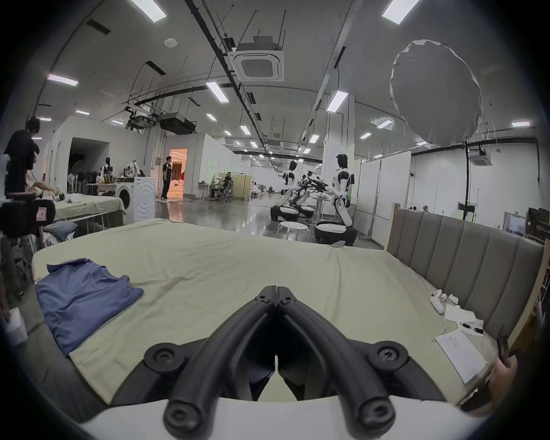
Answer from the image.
point [239, 236]/point [240, 98] farther from lens:
Point [240, 98].
lens-to-point [209, 257] distance:
69 centimeters.
point [358, 337] range from camera:
31 centimeters.
depth reading for point [400, 179]:
223 centimeters.
measured depth of point [374, 183]:
315 centimeters.
